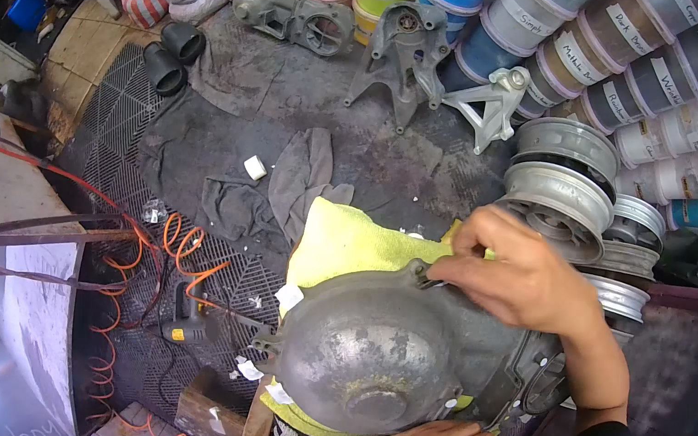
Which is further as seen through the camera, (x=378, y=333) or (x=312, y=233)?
(x=312, y=233)

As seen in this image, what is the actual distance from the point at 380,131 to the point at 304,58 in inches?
13.15

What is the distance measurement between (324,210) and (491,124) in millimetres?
623

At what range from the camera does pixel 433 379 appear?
188 mm

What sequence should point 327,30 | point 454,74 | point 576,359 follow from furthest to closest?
point 454,74
point 327,30
point 576,359

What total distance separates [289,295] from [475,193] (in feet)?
2.315

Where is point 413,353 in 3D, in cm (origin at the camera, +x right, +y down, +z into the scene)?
(4.6, 9.9, 18.5)

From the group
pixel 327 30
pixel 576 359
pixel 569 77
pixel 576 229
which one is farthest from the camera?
pixel 327 30

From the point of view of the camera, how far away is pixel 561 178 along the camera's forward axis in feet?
1.632

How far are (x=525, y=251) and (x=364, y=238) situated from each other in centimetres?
13.8

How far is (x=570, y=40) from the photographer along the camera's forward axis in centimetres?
35.4

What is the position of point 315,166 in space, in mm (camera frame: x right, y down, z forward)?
(-89, -134, 726)

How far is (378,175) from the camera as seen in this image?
0.764 m

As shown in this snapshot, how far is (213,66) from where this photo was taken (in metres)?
0.721

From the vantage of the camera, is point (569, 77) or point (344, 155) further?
point (344, 155)

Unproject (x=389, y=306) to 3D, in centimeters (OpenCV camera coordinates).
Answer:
(3.0, 6.6, 20.3)

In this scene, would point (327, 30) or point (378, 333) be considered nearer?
point (378, 333)

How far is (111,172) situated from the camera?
0.696 meters

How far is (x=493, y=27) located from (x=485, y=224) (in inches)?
21.87

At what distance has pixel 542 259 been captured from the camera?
15.4 cm

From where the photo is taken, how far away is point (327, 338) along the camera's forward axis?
0.624ft

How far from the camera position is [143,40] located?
2.334ft

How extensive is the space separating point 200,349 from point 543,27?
119.8cm
